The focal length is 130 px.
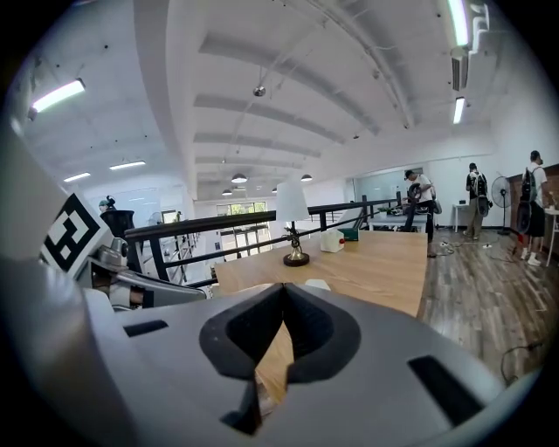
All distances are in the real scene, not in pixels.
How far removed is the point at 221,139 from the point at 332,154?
4.516 meters

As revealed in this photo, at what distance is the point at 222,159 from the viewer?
15.401 ft

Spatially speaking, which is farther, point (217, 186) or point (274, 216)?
point (217, 186)

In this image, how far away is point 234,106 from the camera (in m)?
2.576

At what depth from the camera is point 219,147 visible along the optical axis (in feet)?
13.256

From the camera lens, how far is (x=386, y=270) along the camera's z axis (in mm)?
405

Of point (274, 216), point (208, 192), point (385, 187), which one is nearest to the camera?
point (274, 216)

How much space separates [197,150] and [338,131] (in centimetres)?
508.5

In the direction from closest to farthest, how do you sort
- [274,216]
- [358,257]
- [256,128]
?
[358,257] → [274,216] → [256,128]

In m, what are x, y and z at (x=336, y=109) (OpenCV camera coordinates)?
(1.547, -3.152, 2.934)

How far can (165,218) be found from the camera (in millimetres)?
4227

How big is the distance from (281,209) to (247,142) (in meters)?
4.605

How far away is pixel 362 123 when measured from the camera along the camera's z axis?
10.367 ft

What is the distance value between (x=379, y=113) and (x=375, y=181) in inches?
99.70

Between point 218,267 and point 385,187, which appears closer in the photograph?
point 218,267

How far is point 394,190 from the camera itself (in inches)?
150.82

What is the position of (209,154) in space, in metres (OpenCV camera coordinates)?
(-2.737, -2.463, 4.295)

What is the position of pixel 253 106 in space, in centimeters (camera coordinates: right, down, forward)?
(-73.9, -295.9, 277.2)

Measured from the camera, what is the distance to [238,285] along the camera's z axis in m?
0.462

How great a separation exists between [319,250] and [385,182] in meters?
5.197

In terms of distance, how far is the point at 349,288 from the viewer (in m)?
0.359

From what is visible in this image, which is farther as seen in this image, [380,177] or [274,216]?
[380,177]

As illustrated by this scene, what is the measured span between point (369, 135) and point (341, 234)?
5440mm
